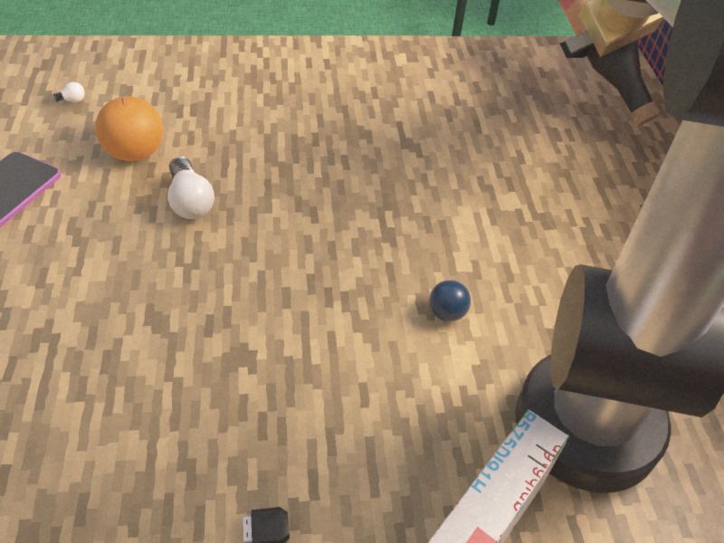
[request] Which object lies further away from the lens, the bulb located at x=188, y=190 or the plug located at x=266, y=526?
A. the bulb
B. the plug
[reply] A
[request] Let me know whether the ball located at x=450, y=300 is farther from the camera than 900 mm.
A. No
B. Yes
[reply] A
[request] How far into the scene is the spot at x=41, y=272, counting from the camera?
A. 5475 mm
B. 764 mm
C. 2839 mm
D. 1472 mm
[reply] B
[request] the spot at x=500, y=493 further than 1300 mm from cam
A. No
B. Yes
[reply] A
